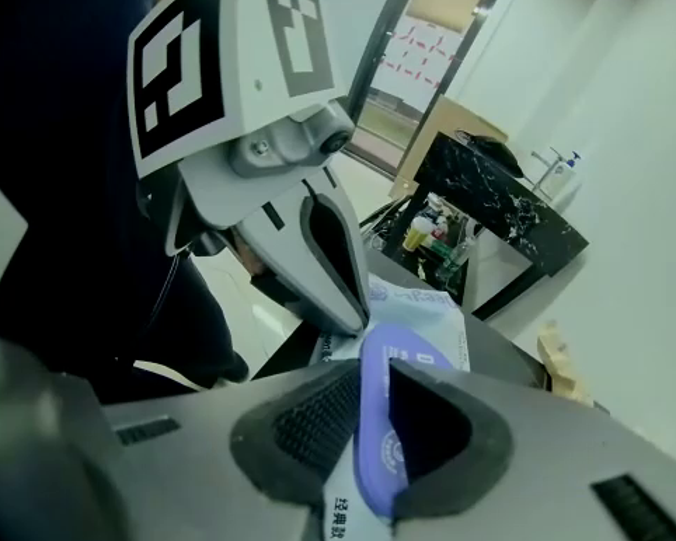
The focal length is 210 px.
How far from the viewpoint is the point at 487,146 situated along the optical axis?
20.62 inches

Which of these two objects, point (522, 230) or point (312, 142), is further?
point (522, 230)

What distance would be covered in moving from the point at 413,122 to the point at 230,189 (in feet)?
7.339

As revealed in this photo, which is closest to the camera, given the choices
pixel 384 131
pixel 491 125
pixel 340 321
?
pixel 340 321

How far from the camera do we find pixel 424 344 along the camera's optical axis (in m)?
0.133

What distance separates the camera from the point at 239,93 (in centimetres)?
5.4

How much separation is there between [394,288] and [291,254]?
9.0cm

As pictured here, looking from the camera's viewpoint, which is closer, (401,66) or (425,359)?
(425,359)

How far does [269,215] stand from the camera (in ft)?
0.365

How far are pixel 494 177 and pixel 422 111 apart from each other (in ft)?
5.674

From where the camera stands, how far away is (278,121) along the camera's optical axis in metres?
0.098

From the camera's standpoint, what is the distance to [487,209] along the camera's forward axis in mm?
444

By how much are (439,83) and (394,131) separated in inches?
25.57

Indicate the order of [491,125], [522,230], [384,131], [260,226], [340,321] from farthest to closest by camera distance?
[384,131], [491,125], [522,230], [340,321], [260,226]

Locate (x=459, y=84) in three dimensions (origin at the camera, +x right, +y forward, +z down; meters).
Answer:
(0.863, 1.094, -1.416)

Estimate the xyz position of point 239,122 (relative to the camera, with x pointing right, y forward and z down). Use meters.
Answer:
(-0.034, 0.058, -0.047)

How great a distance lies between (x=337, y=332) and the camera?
0.142 metres

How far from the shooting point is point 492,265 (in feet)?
2.835

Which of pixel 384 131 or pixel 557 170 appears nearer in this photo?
pixel 557 170

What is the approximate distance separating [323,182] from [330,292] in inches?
2.90

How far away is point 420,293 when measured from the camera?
0.166 m

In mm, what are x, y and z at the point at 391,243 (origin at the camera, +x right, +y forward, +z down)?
(189, 725, -97)

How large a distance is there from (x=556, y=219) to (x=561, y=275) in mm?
179
